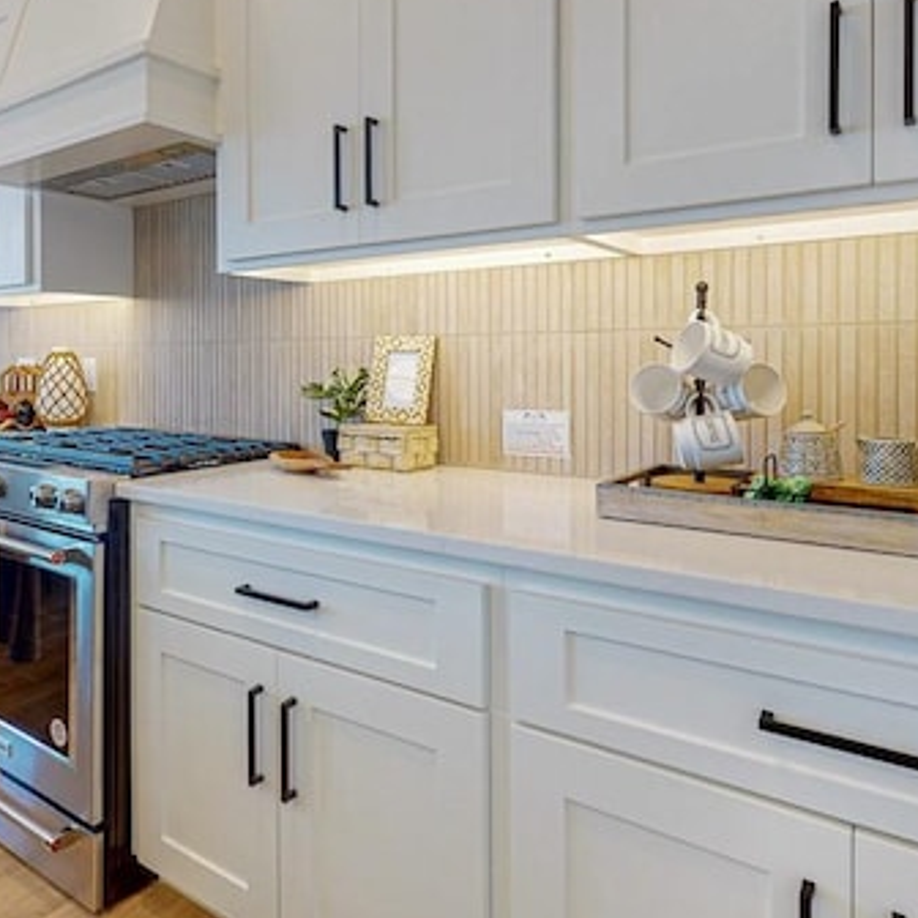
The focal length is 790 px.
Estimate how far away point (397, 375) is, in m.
1.931
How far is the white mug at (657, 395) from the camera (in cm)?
135.3
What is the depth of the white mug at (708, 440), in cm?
134.0
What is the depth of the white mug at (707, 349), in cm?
129.6
